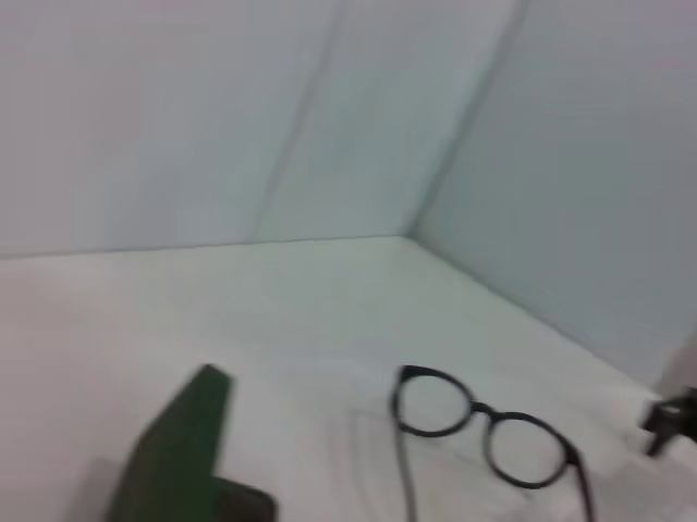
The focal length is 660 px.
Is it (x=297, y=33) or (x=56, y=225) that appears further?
(x=297, y=33)

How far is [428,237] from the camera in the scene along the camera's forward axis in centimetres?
100.9

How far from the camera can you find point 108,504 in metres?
0.316

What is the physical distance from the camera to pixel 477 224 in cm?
96.7

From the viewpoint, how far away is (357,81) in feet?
2.317

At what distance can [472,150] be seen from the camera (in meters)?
0.965

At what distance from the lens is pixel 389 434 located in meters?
0.490

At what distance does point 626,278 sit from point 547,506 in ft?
1.495

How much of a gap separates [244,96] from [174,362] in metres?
0.248

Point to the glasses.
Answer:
[482,409]

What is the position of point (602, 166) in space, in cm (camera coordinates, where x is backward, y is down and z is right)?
(-87.3, -12.7, 34.1)

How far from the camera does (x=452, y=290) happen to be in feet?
2.914

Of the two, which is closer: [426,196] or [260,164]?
[260,164]

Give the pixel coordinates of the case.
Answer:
(180, 446)

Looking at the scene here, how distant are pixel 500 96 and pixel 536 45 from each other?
0.080m

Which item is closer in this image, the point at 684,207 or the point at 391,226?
the point at 684,207

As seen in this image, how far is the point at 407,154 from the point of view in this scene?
901 mm

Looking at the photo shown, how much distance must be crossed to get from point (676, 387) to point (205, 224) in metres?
0.633

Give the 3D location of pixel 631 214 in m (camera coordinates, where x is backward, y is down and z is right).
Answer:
(-0.859, -0.063, 0.372)
